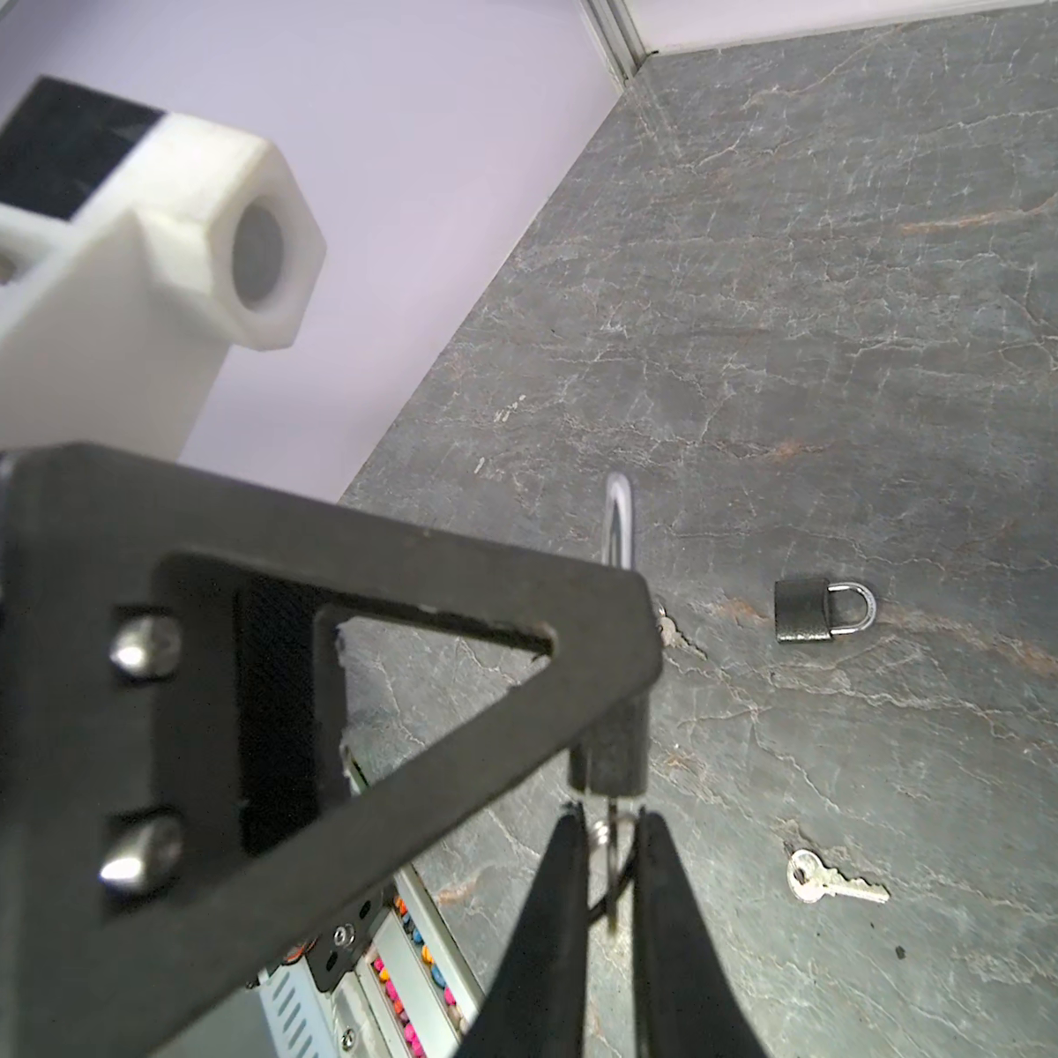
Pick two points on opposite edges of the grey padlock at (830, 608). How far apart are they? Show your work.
Real size ≈ 5.2 cm
Edges: (774, 610), (876, 607)
Size in the image = √((876 - 774)² + (610 - 607)²) = 102 px
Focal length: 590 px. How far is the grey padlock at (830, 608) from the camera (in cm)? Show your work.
Depth = focal length × real size / size in the image = 590 × 5.2 / 102 = 30.1 cm
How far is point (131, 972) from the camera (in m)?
0.060
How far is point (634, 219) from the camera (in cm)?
56.4
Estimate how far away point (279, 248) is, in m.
0.127
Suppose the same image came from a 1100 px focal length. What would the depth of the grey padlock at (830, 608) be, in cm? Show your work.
Depth = focal length × real size / size in the image = 1100 × 5.2 / 102 = 56.1 cm
